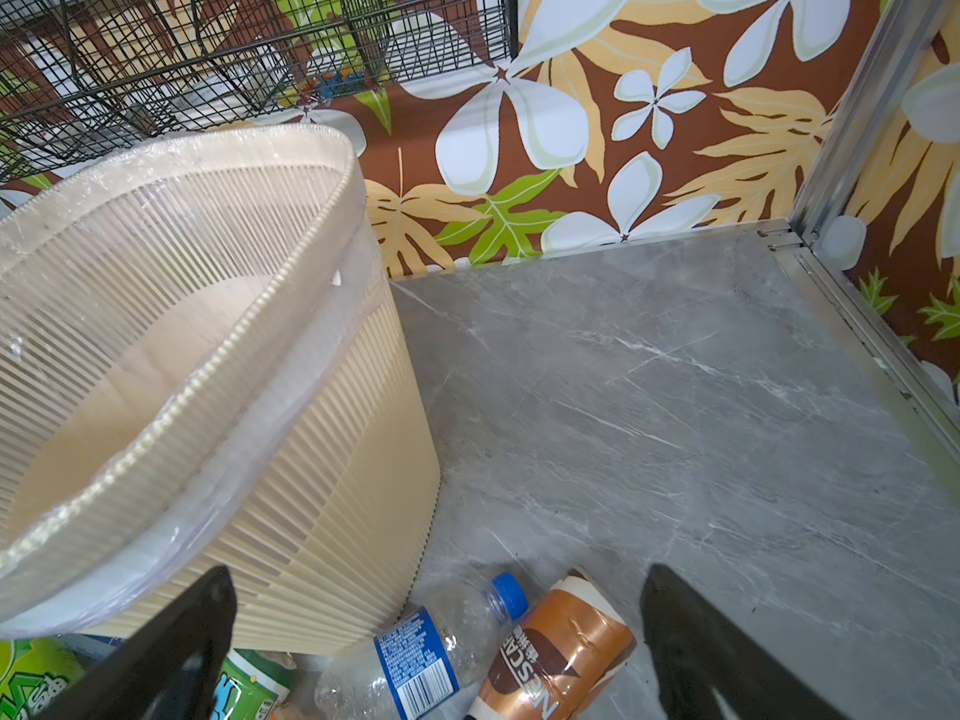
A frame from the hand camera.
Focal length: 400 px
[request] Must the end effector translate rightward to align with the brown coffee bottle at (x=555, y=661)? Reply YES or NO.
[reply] YES
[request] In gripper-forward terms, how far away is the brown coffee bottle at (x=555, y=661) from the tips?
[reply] 3.4 in
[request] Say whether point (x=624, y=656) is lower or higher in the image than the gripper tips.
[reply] lower
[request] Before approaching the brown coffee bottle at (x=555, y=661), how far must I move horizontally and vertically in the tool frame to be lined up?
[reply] right 3.1 in, down 7.5 in
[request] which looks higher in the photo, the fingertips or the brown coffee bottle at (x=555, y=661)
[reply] the fingertips
